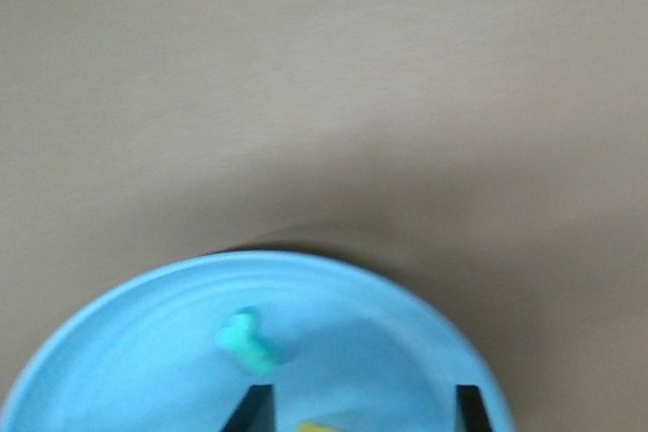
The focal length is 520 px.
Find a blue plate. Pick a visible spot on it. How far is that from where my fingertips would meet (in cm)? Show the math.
Where the fingertips would meet: pixel (363, 410), depth: about 16.4 cm
Blue plate: pixel (133, 381), depth: about 20.4 cm
Ahead = object depth - fingertip depth = 20.4 - 16.4 = 4.0 cm
Right of the fingertips: about -9.4 cm
Down from the fingertips: about 0.4 cm
Distance = sqrt(ahead^2 + right^2 + down^2) = sqrt(4.0^2 + (-9.4)^2 + 0.4^2) = 10.2 cm
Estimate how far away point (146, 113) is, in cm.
19.7
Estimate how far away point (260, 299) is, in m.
0.20
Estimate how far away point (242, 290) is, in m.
0.20
